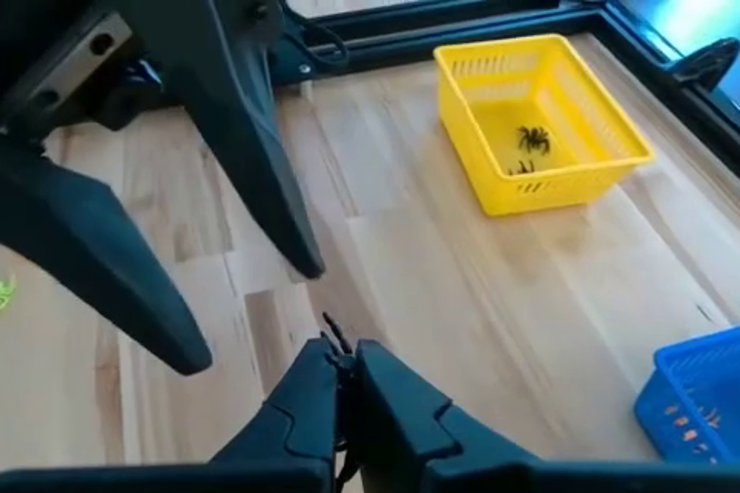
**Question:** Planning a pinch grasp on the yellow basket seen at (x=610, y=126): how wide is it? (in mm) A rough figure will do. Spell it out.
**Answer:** One hundred eighteen millimetres

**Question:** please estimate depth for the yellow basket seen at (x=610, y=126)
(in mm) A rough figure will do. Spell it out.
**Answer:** Three hundred seventy millimetres

